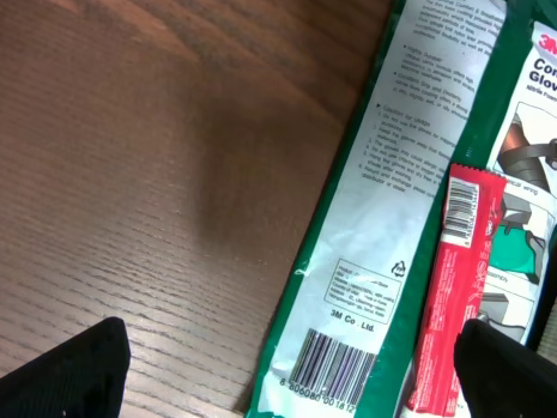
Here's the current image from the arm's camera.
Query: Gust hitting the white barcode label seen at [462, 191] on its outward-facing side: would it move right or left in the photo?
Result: Left.
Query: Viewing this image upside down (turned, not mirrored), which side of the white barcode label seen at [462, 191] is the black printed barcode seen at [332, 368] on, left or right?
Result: Right.
